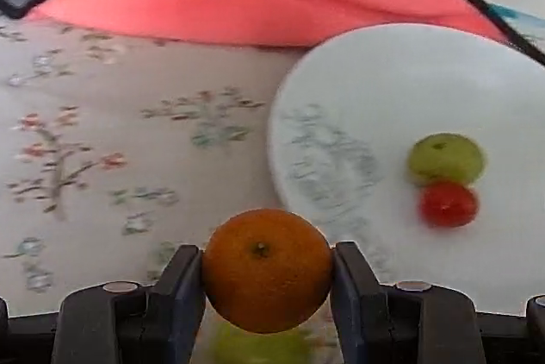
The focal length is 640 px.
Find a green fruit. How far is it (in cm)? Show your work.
Pixel: (273, 362)
Endpoints: (213, 354), (310, 362)
Apparent size = √((310 - 213)² + (362 - 354)²) = 97 px
Physical size ≈ 3.4 cm
Depth = focal length × physical size / apparent size = 640 × 3.4 / 97 = 22.4 cm
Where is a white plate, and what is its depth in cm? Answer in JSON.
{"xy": [374, 90], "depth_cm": 33.6}
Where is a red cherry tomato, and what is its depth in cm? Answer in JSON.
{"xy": [445, 203], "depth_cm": 27.7}
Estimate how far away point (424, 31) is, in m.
0.368
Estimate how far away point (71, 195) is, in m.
0.262
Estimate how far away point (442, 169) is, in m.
0.285
